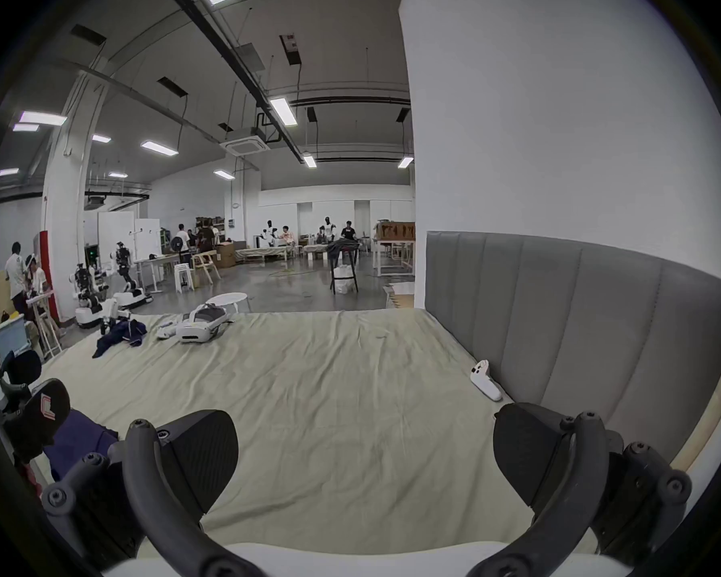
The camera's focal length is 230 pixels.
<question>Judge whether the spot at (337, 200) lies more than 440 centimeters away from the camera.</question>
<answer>yes</answer>
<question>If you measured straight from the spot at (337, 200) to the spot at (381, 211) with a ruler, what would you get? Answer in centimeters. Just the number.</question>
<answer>144.9</answer>
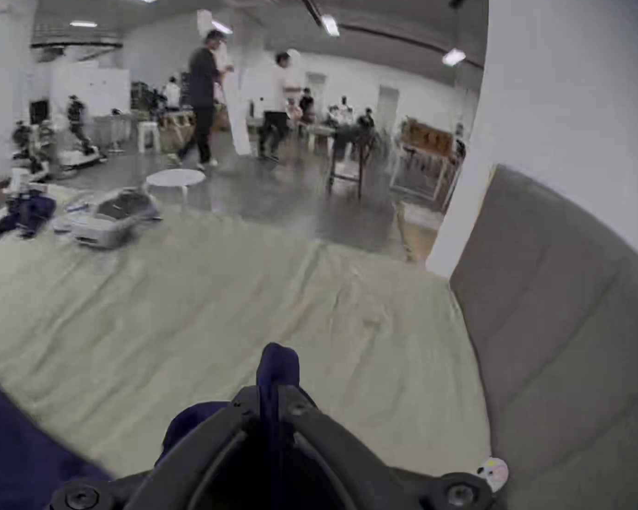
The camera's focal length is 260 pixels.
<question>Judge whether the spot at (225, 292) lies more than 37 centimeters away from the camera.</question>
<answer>yes</answer>
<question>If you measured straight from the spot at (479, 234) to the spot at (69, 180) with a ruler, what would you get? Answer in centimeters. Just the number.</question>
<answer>414.3</answer>
